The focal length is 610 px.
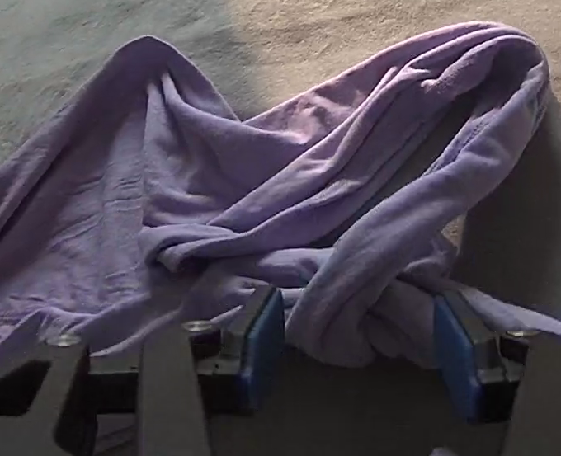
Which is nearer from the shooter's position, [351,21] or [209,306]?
[209,306]

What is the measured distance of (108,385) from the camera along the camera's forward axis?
0.10 meters

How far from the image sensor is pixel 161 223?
27.9 centimetres

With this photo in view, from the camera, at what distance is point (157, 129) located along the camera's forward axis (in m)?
0.30

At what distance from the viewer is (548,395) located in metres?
0.08

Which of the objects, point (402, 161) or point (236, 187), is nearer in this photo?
point (402, 161)

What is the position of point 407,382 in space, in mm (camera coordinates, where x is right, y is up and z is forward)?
(44, -56, 212)

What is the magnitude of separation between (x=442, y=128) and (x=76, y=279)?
190 mm

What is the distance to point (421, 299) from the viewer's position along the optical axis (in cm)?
17.7

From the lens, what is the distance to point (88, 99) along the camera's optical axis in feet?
1.08

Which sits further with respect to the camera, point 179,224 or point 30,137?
point 30,137

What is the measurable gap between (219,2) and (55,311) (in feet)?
0.68

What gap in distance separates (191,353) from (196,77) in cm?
24.7

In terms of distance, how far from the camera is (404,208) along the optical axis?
17.3 centimetres

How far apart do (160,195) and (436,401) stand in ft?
0.51

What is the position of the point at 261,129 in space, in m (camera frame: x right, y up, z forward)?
(-0.009, 0.045, 0.283)

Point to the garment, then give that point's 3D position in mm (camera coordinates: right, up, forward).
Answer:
(219, 183), at (-28, 20, 281)

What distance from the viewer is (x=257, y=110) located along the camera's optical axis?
12.03 inches
